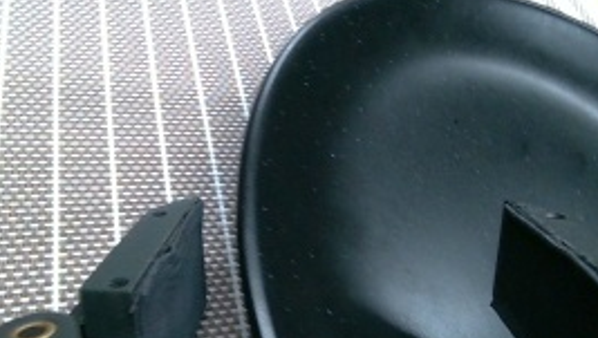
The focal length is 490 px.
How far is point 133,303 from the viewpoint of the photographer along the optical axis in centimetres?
6.3

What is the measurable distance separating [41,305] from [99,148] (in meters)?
0.04

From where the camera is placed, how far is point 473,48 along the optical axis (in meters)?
0.17

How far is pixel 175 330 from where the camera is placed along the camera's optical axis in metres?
0.08

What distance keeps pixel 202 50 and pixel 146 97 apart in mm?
28

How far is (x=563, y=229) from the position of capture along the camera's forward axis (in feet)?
0.26

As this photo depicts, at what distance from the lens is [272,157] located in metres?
0.11

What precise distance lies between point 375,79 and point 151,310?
10.5 cm

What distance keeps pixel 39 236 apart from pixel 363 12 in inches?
4.25

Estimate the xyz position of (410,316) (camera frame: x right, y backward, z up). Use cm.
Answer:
(2.7, -11.4, -3.6)

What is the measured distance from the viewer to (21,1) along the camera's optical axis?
14.7 centimetres

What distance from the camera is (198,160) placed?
5.22 inches

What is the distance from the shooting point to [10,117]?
12.3 centimetres

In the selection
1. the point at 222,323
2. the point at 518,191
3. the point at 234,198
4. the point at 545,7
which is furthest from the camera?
the point at 545,7

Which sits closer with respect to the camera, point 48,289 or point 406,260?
point 48,289

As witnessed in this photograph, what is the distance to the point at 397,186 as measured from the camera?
13.6 cm

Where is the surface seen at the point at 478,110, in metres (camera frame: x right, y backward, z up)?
(0.061, -0.166, 0.020)

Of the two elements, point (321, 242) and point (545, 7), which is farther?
point (545, 7)

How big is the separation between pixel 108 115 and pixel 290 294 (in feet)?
0.24

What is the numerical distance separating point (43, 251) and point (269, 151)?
0.178 feet

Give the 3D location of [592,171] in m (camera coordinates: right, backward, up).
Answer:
(0.105, -0.172, -0.001)

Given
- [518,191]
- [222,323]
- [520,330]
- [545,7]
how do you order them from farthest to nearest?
[545,7] → [518,191] → [222,323] → [520,330]

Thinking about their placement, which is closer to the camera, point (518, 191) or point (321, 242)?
point (321, 242)
